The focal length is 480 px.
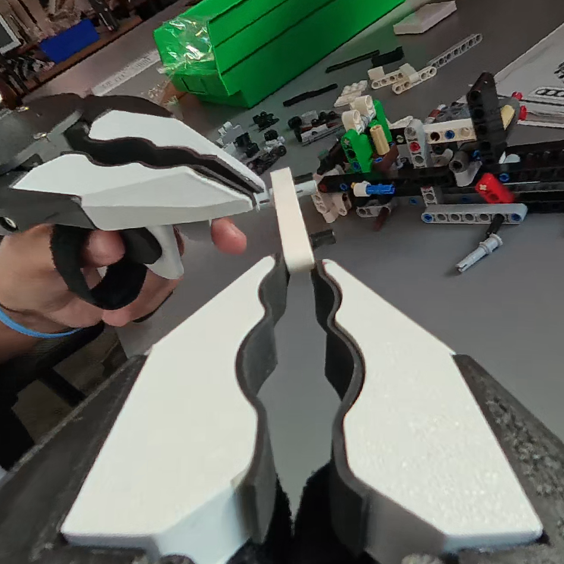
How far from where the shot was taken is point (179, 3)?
1.762 m

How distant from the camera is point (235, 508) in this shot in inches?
2.65

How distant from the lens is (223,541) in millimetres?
68

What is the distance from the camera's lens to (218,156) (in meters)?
0.186

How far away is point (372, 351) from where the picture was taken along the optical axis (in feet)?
0.311

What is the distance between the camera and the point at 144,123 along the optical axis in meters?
0.219

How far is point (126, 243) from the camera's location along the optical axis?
0.215 meters

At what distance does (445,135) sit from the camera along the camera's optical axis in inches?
9.73

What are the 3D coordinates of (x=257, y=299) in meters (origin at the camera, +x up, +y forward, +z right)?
(-0.005, 0.113, -0.005)

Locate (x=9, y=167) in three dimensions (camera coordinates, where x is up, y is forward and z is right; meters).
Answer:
(0.047, 0.216, -0.116)

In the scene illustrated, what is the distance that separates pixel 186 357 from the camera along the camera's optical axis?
9.5 centimetres

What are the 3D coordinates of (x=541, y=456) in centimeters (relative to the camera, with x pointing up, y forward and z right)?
(-2.7, 7.0, 4.1)
